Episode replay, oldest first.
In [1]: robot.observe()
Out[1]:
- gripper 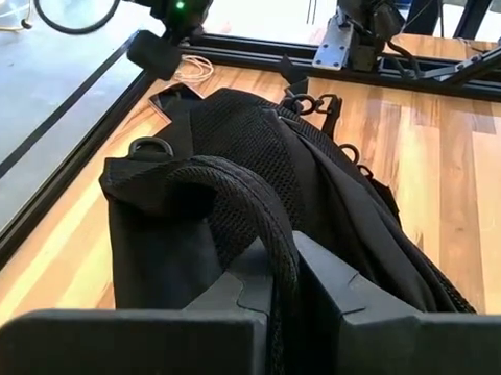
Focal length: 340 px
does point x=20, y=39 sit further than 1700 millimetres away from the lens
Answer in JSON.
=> {"answer": true}
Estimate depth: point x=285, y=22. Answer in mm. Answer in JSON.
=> {"answer_mm": 738}
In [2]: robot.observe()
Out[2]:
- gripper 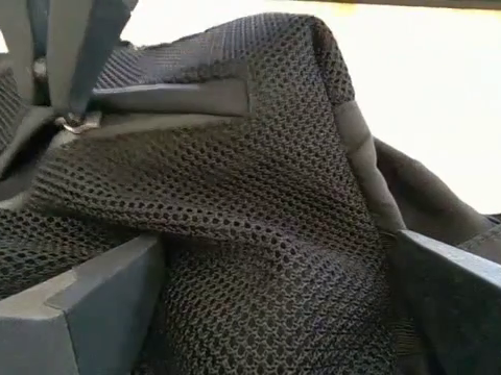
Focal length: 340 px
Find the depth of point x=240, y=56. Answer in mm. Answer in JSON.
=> {"answer_mm": 108}
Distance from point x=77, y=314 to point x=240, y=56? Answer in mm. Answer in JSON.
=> {"answer_mm": 85}
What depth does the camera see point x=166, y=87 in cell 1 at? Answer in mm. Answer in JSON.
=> {"answer_mm": 632}
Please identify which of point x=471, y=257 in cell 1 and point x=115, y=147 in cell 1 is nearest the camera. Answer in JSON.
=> {"answer": "point x=471, y=257 in cell 1"}
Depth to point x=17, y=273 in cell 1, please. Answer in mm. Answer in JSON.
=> {"answer_mm": 411}
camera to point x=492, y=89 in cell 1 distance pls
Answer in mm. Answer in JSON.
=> {"answer_mm": 549}
